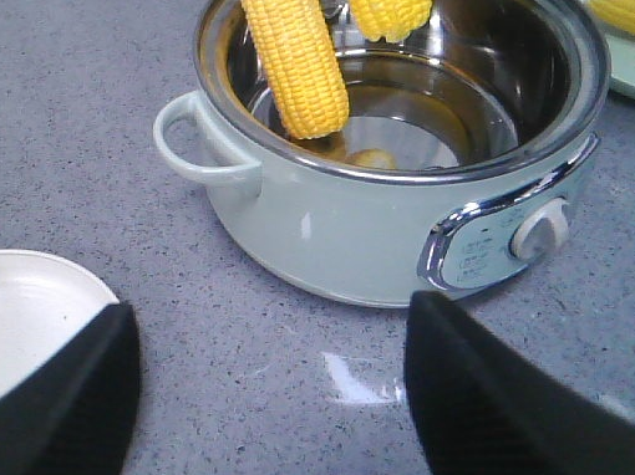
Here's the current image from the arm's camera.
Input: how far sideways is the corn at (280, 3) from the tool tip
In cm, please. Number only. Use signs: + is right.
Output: +1.0
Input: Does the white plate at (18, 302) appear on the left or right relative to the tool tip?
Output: left
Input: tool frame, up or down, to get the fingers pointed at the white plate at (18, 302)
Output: down
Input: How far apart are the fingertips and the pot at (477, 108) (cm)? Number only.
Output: 35.1
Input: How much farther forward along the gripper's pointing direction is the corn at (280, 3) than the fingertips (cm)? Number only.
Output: 27.5
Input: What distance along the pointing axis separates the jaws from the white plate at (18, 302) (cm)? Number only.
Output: 23.8
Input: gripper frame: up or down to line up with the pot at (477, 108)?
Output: down
